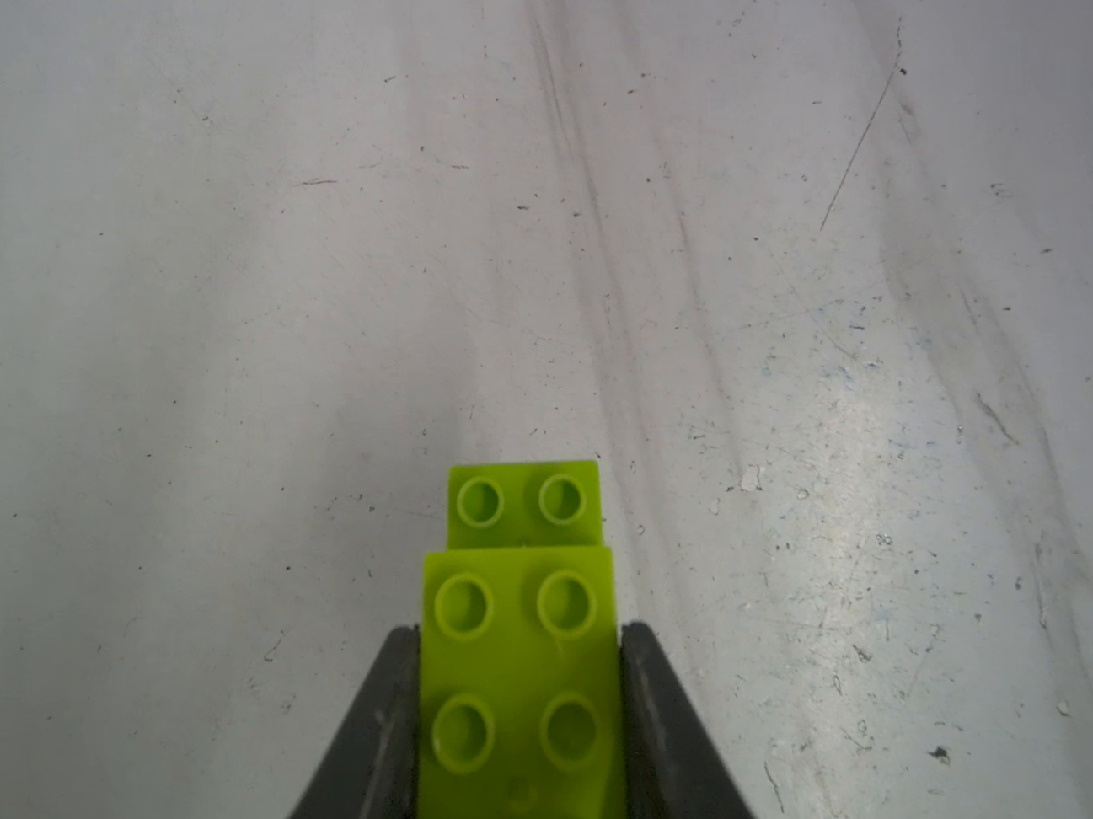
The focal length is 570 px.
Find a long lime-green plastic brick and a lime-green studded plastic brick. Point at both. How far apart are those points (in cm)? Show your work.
Long lime-green plastic brick: pixel (514, 504), depth ≈ 9.6 cm
Lime-green studded plastic brick: pixel (519, 619), depth ≈ 8.1 cm
Difference across the image ≈ 1.1 cm
Depth difference = 9.6 − 8.1 = 1.5 cm
Total distance = √(difference across the image² + depth difference²) = √(1.1² + 1.5²) = 1.9 cm
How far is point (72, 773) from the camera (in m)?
0.17
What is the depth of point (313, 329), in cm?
19.7
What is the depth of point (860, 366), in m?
0.19
